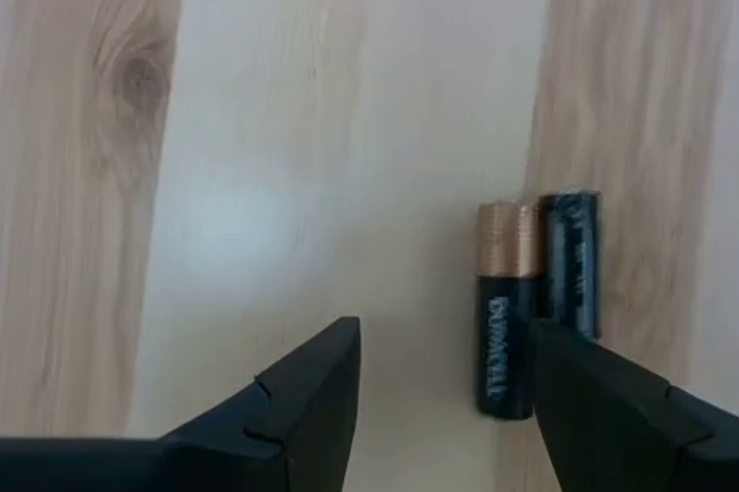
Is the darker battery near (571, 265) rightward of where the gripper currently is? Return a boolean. True
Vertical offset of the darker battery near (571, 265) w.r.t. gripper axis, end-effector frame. Just 0.6 inches up.
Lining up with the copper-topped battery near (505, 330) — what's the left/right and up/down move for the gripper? Move the gripper 0.5 inches right and 0.1 inches up.
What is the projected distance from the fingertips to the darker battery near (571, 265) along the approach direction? Still 0.3 inches.
